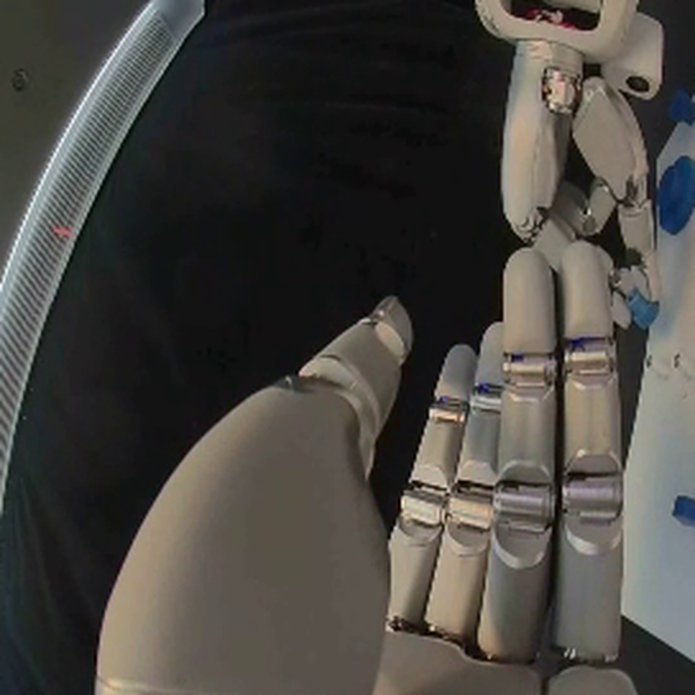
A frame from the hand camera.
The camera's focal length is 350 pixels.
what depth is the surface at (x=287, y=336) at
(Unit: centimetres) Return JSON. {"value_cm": 67.6}
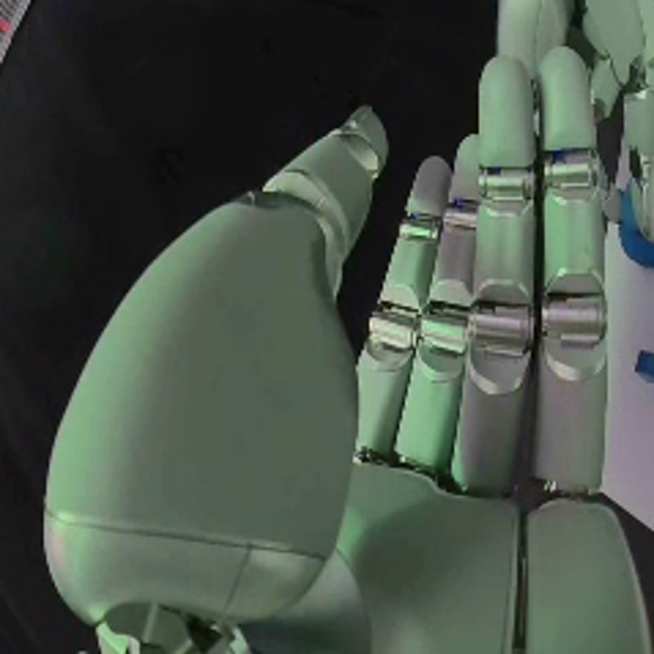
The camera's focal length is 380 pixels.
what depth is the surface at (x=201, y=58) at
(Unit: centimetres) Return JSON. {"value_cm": 64.1}
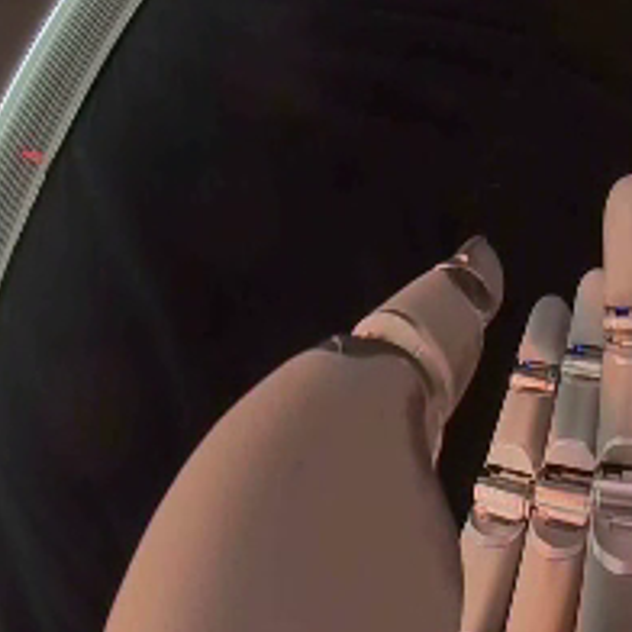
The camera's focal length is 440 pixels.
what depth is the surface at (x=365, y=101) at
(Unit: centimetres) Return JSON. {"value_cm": 76.7}
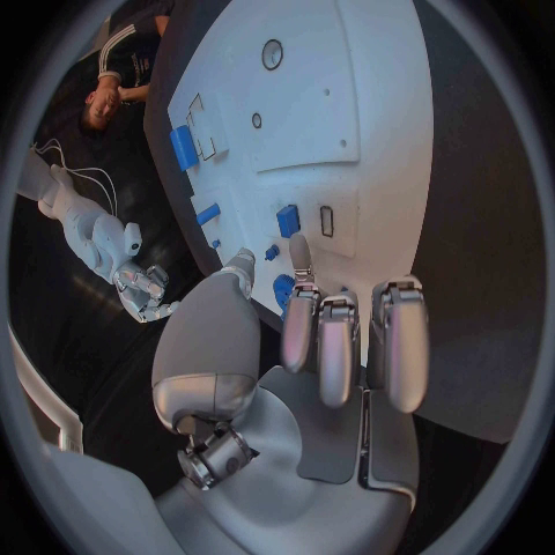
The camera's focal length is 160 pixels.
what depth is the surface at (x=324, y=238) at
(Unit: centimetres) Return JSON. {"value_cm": 14.5}
